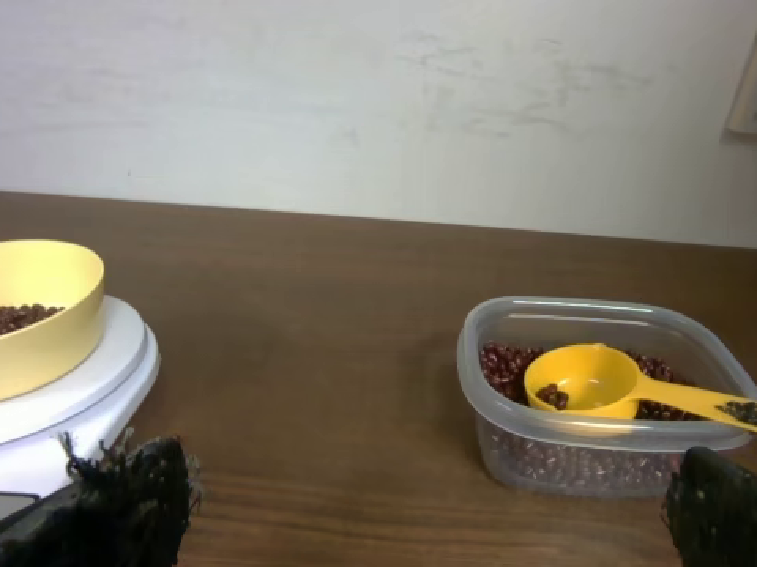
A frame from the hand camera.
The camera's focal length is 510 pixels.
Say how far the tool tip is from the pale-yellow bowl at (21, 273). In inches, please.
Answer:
14.2 in.
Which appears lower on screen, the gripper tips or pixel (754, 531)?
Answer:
Pixel (754, 531).
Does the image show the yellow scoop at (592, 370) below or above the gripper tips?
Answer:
Above.
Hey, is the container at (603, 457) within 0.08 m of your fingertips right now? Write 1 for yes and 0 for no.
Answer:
0
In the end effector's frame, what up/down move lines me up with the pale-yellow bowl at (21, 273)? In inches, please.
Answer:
Down: 2.4 in.
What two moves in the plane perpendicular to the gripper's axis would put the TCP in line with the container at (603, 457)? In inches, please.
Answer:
Right: 3.4 in, then down: 4.7 in.
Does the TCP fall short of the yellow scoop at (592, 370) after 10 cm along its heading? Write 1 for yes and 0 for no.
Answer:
1
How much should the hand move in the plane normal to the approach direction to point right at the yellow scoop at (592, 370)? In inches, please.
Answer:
Right: 3.7 in, then down: 4.3 in.
